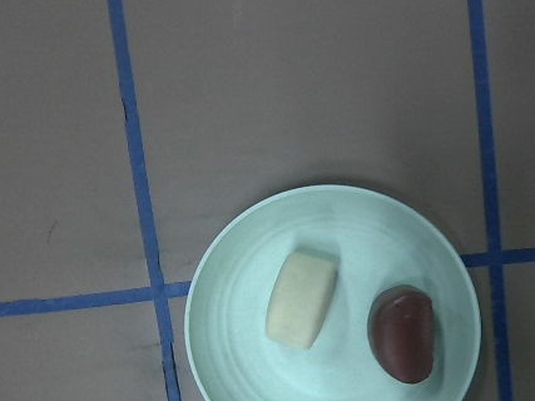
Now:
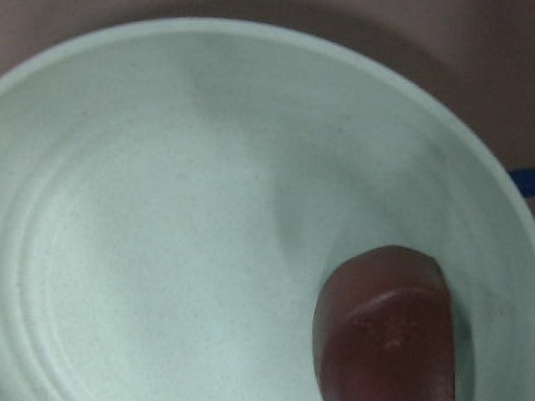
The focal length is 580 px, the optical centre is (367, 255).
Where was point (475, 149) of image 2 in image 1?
[441, 239]
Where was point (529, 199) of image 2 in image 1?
[466, 267]
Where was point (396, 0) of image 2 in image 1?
[411, 183]
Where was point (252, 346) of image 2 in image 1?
[334, 336]
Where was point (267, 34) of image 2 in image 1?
[364, 192]
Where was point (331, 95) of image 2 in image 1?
[383, 217]
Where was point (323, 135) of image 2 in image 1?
[378, 235]
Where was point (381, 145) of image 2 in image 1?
[403, 240]
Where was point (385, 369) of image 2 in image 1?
[402, 329]
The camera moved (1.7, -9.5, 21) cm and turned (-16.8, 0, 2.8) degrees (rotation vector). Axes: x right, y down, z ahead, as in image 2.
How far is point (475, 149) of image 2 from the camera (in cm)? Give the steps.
Same point in image 1: (441, 239)
Lens distortion: small
Corrected for the turn = (441, 239) rotated by (16.8, 0, -2.8) degrees = (440, 58)
Shift in y = 58 - 149 = -91 px
Pixels from centre = 58 - 255 = -197 px
Depth = (focal length × move down - pixels from centre × move ahead) / shift = (580 × (-9.5) - (-197) × 21) / (-91) = (-5510 - (-4137)) / (-91) = -1373 / (-91) = 15.1 cm
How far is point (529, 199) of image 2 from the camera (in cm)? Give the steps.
Same point in image 1: (466, 267)
Lens distortion: small
Corrected for the turn = (466, 267) rotated by (16.8, 0, -2.8) degrees = (466, 88)
Shift in y = 88 - 199 = -111 px
Pixels from centre = 88 - 255 = -167 px
Depth = (focal length × move down - pixels from centre × move ahead) / shift = (580 × (-9.5) - (-167) × 21) / (-111) = (-5510 - (-3507)) / (-111) = -2003 / (-111) = 18.0 cm
